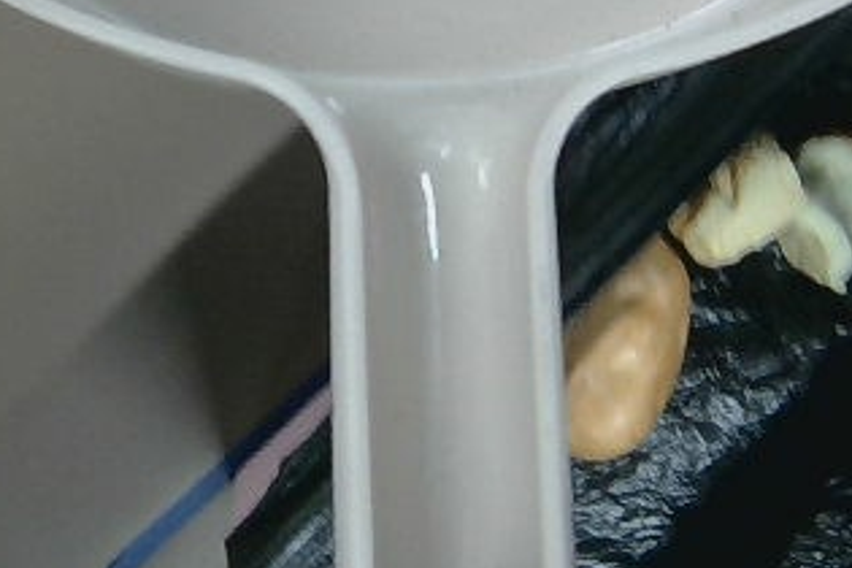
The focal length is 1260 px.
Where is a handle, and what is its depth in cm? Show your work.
Location: (453, 474)
Endpoints: (337, 478), (567, 468)
Span in the image = √((567 - 337)² + (478 - 468)²) = 230 px
Actual span ≈ 2.9 cm
Distance from the camera = focal length × actual span / span in the image = 1260 × 2.9 / 230 = 15.9 cm
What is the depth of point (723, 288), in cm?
47.7
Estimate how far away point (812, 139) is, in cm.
45.9
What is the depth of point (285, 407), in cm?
49.1
